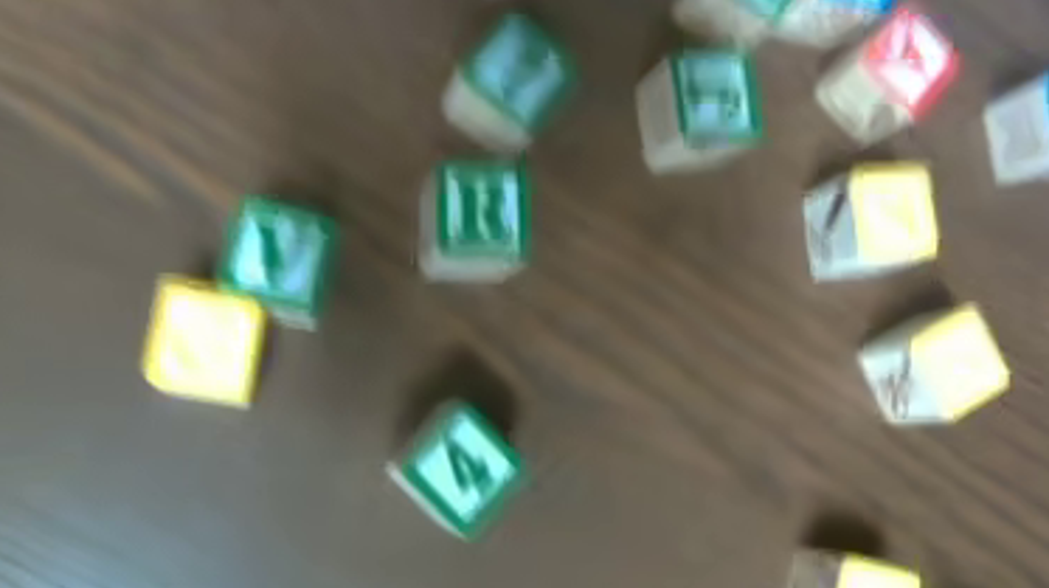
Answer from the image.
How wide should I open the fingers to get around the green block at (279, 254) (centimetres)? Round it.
roughly 3 cm

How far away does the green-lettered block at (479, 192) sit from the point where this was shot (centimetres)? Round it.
roughly 29 cm

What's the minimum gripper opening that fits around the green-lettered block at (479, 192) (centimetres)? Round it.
roughly 3 cm

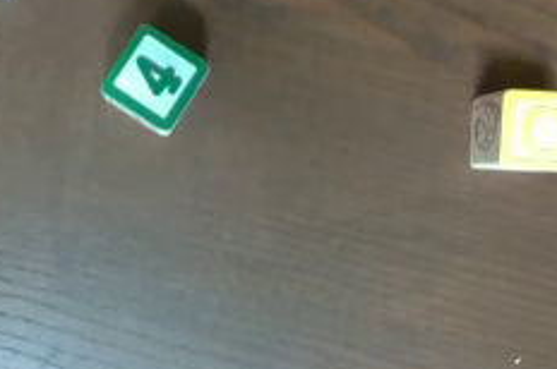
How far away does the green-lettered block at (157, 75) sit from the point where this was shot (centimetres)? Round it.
roughly 28 cm

